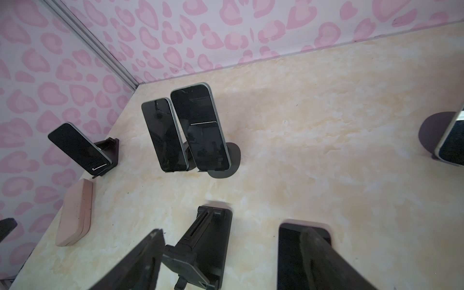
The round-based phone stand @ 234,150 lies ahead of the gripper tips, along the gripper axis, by 25.9 centimeters.
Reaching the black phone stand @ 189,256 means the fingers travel 5.1 centimeters to the left, 12.4 centimeters down and 6.5 centimeters forward.
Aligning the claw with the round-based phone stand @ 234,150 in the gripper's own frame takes 1.3 centimeters to the right and 8.5 centimeters down.
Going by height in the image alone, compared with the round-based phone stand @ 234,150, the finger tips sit lower.
